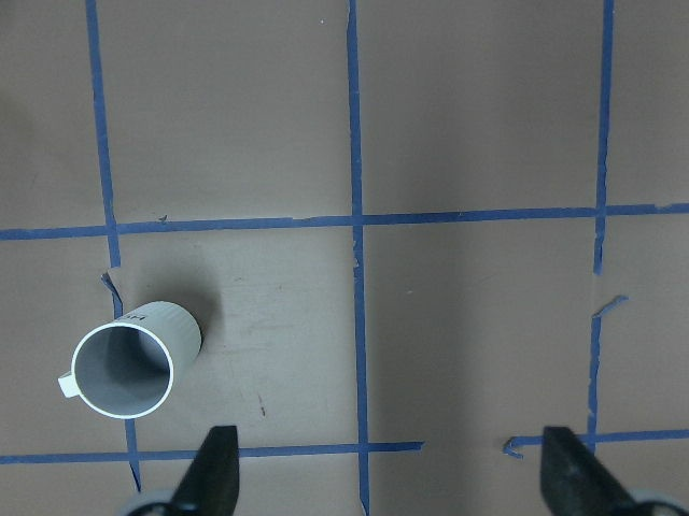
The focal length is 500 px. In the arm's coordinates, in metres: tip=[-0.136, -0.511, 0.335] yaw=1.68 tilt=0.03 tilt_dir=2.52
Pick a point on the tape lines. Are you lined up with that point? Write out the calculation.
Tape lines: at (355, 161)
Going straight down, the gripper lands at: (355, 288)
Error right in the picture ≈ 0.003 m
Error up in the picture ≈ 0.123 m
Picture right, in the arm's axes = (cos(yaw), sin(yaw)) = (cos(1.68), sin(1.68)) = (-0.109, 0.994)
Picture up, in the arm's axes = (-sin(yaw), cos(yaw)) = (-0.994, -0.109)
Move = error right × picture right + error up × picture up = 0.003 × (-0.109, 0.994) + 0.123 × (-0.994, -0.109) = (-0.123, -0.010) m
Target = tip + move = (-0.136, -0.511) + (-0.123, -0.010) = (-0.259, -0.521) m
Distance to move = √((-0.123)² + (-0.010)²) = 0.123 m
Lined up (within 0.02 m)? 0.123 ≥ 0.02, so no
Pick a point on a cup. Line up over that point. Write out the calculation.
Cup: at (123, 371)
Going straight down, the gripper lands at: (355, 288)
Error right in the picture ≈ -0.220 m
Error up in the picture ≈ -0.069 m
Picture right, in the arm's axes = (cos(yaw), sin(yaw)) = (cos(1.68), sin(1.68)) = (-0.109, 0.994)
Picture up, in the arm's axes = (-sin(yaw), cos(yaw)) = (-0.994, -0.109)
Move = error right × picture right + error up × picture up = -0.220 × (-0.109, 0.994) + (-0.069) × (-0.994, -0.109) = (0.093, -0.211) m
Target = tip + move = (-0.136, -0.511) + (0.093, -0.211) = (-0.043, -0.722) m
Distance to move = √(0.093² + (-0.211)²) = 0.231 m
Lined up before moving (within 0.02 m)? 0.231 ≥ 0.02, so no
